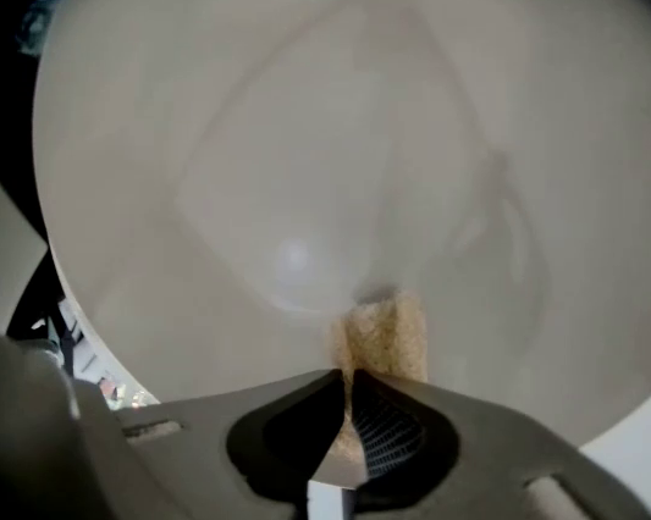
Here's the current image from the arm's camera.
Give the depth of the spot at (397, 431) relative to the camera.
5.4 centimeters
Distance of the spot at (385, 443) from the lens?
6.0 centimeters
Out of the spot at (396, 138) and the spot at (325, 383), which is closer in?
the spot at (325, 383)
How far is the spot at (496, 308) from where the picture was taken?
11.5 centimeters
what is distance of the spot at (386, 147) to the camera
12.2 centimeters
Quick one: depth of the spot at (505, 317)?
11.3 centimeters
